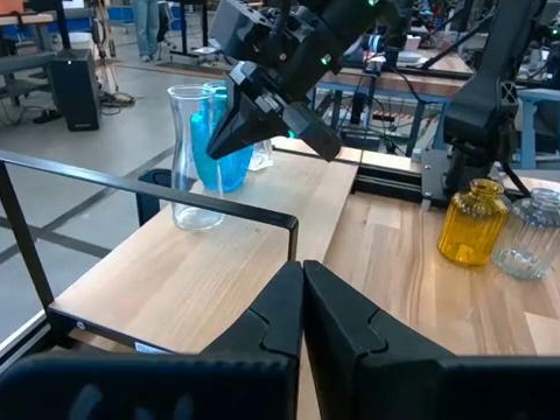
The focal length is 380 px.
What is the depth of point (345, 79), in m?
1.523
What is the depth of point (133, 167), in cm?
264.9
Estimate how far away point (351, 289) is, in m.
0.084
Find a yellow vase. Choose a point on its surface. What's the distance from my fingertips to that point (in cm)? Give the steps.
Where the fingertips would meet: at (305, 279), depth ~ 11.0 cm
Yellow vase: at (476, 210), depth ~ 42.6 cm
Forward = object depth - fingertip depth = 42.6 - 11.0 = 31.6 cm
Right of the fingertips ~ 22.3 cm
Down from the fingertips ~ -2.2 cm
Straight-line distance = sqrt(forward**2 + right**2 + down**2) = sqrt(31.6**2 + 22.3**2 + (-2.2)**2) = 38.7 cm
